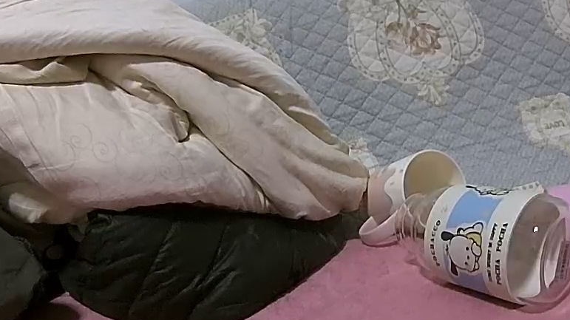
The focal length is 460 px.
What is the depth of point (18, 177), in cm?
31.4
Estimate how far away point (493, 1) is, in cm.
58.4
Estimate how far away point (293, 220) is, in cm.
42.5
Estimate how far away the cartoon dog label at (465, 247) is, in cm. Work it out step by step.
True span ≈ 3.2 cm
Edge pixels: (460, 227), (473, 272)
Span in pixels = √((473 - 460)² + (272 - 227)²) = 47 px
Depth = focal length · true span / span in pixels = 460 · 3.2 / 47 = 31.3 cm
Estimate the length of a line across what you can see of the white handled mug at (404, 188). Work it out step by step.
True span ≈ 11.3 cm
Edge pixels: (365, 221), (446, 154)
Span in pixels = √((446 - 365)² + (221 - 154)²) = 105 px
